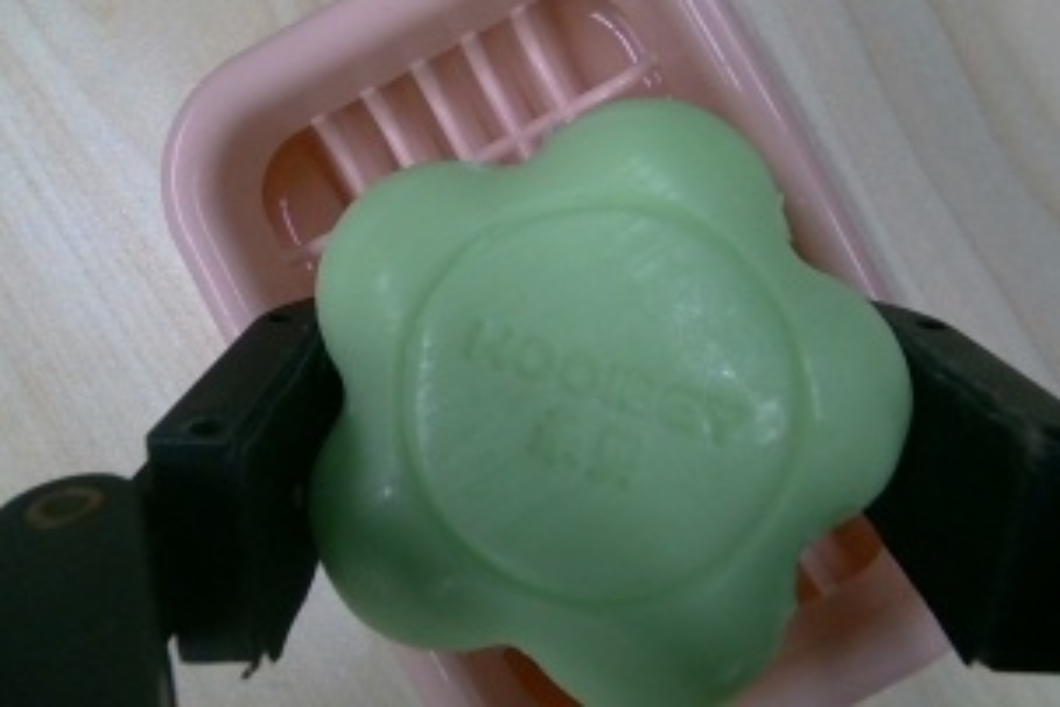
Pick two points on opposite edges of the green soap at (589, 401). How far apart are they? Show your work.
True size ≈ 5.6 cm
Opposite edges: (347, 394), (907, 412)
Size in the image = √((907 − 347)² + (412 − 394)²) = 560 px
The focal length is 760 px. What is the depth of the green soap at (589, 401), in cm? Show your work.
Distance = focal length × true size / size in the image = 760 × 5.6 / 560 = 7.6 cm
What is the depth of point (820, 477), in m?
0.070
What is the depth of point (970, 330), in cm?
13.6
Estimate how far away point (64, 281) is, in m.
0.140
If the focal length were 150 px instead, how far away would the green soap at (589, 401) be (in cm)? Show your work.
Distance = focal length × true size / size in the image = 150 × 5.6 / 560 = 1.5 cm
